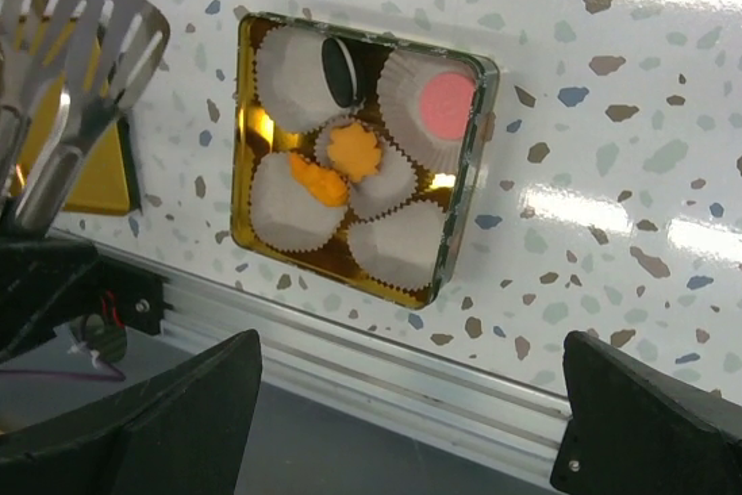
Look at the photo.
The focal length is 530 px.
**Question:** What's the forward offset of the orange cookie at x=322, y=183 from the fingertips along the tool axis? (in inches) No need to be exact. Digits only.
**Answer:** 9

**Question:** Compared with the jaws, is the paper cup at x=289, y=221 on the left or the right?
**Answer:** left

**Question:** From the jaws, how far left or right is the orange cookie at x=322, y=183? (in inches) No need to be exact.
**Answer:** 3 to the left

**Question:** Report the distance the paper cup at x=289, y=221 lies ahead of the fingertips along the gripper's heading. (in inches) No need to be exact. Digits only.
**Answer:** 9

